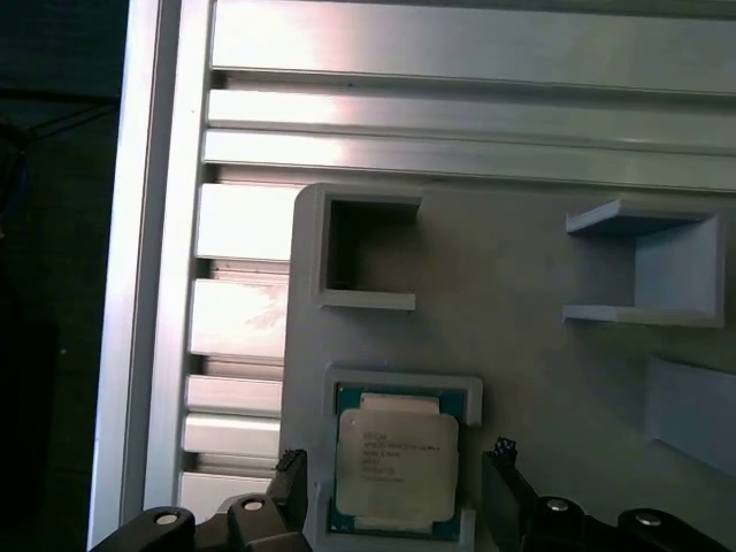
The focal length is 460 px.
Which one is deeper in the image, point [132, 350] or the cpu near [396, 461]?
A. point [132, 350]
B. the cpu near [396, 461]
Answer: A
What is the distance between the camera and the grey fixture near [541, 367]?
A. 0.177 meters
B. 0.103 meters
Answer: A
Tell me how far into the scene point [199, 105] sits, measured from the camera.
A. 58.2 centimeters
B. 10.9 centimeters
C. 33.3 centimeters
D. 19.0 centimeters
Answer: D
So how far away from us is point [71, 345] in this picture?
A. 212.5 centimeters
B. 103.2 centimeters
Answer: B
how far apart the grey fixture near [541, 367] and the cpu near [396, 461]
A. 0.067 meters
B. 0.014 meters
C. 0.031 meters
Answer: A
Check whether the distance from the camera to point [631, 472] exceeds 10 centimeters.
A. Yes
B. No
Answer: A
